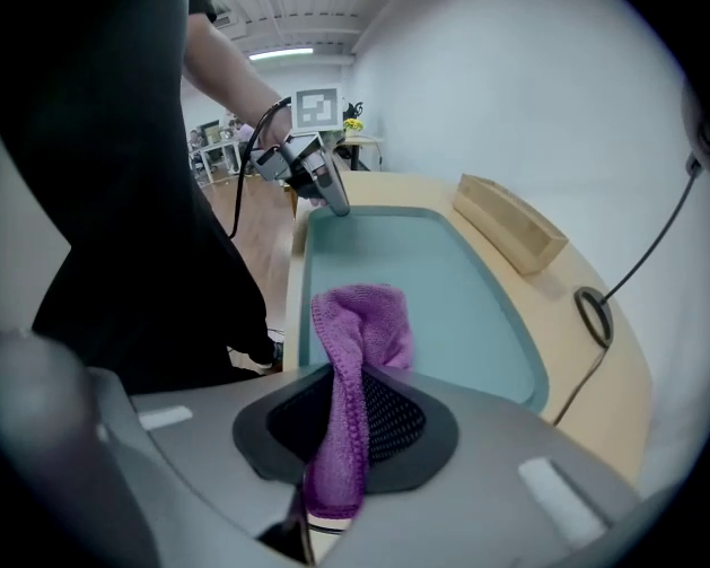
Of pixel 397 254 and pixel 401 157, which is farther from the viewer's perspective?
pixel 401 157

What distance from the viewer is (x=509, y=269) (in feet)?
0.742

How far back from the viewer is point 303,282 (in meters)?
0.172

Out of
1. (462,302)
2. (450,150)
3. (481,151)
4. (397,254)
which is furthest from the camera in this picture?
(450,150)

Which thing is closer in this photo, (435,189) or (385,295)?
(385,295)

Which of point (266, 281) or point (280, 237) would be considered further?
point (280, 237)

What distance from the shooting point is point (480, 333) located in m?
0.155

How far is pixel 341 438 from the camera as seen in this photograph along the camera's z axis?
3.35 inches

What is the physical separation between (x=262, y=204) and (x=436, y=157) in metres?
1.875

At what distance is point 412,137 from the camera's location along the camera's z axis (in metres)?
1.187

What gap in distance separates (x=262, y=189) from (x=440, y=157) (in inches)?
91.01

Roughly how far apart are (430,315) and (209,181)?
14.500ft

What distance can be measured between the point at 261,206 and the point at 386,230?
2.073 meters

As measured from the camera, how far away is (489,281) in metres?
0.194

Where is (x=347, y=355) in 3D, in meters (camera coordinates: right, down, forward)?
(-0.005, 0.046, 0.106)

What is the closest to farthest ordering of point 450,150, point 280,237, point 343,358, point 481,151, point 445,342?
point 343,358 → point 445,342 → point 481,151 → point 450,150 → point 280,237

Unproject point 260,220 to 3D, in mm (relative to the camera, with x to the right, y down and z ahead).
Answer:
(-982, -655, 1559)

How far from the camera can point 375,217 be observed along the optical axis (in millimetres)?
276

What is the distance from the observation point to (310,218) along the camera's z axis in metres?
0.248

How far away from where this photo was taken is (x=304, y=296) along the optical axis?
164 millimetres

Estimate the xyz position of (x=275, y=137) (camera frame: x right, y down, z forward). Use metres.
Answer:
(-0.111, -0.207, 0.180)

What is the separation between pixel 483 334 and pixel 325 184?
278mm

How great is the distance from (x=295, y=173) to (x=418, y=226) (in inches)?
8.38
